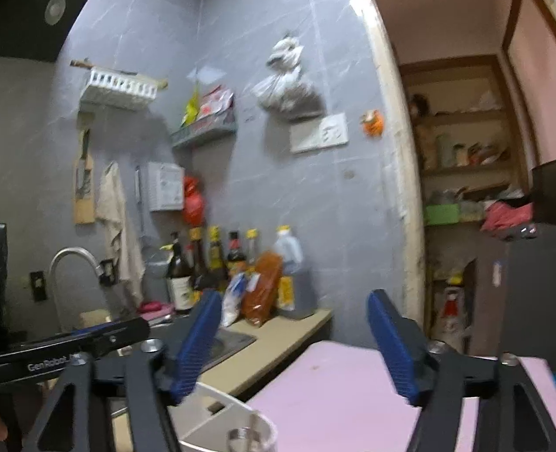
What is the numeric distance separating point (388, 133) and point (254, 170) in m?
0.433

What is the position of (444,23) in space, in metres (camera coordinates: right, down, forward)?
(1.225, -1.527, 1.275)

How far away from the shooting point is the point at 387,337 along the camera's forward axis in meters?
0.093

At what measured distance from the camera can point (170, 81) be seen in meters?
0.906

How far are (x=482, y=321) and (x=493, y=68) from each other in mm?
1727

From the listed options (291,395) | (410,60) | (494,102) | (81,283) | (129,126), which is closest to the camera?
(291,395)

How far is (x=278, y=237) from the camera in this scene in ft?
2.428

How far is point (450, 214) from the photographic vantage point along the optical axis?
4.833 feet

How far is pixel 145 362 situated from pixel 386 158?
68.0 cm

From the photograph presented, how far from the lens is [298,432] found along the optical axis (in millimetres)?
274

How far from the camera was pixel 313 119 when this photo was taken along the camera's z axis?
717mm

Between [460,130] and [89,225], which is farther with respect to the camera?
[460,130]

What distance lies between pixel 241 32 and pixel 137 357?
3.723 feet

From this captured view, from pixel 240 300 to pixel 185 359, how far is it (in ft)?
2.172

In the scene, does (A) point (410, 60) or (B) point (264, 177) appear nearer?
(B) point (264, 177)

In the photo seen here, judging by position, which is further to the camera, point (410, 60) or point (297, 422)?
point (410, 60)

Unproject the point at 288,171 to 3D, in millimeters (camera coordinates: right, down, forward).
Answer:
(30, -160, 782)

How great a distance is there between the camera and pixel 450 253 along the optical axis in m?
1.606

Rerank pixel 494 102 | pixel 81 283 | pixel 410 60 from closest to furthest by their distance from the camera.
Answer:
pixel 81 283, pixel 494 102, pixel 410 60

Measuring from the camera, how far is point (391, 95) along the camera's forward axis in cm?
61.0

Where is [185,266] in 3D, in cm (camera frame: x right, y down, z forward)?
(-29.1, 12.7, 79.9)

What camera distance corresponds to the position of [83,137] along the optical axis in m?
0.626

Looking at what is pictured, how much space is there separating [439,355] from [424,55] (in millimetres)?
2166
